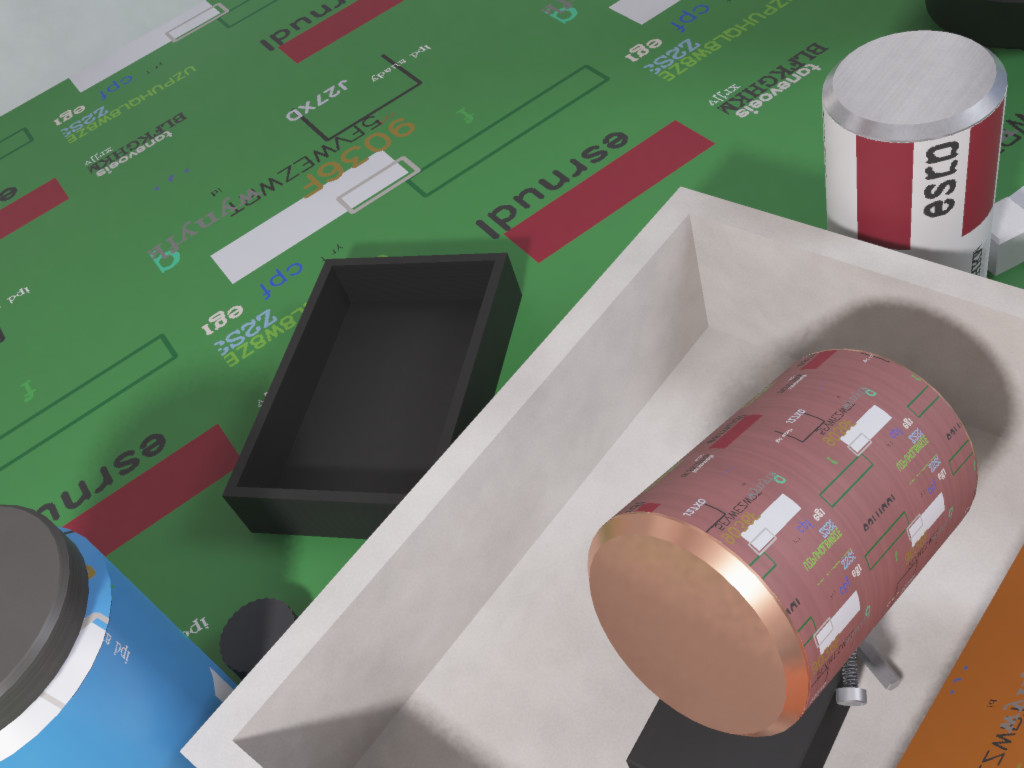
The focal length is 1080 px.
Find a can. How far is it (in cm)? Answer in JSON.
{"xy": [782, 540], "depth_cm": 28.0}
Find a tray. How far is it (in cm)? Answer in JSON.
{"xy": [373, 390], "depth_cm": 53.9}
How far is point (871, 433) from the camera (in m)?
0.312
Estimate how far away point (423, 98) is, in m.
0.702
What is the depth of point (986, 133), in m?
0.394
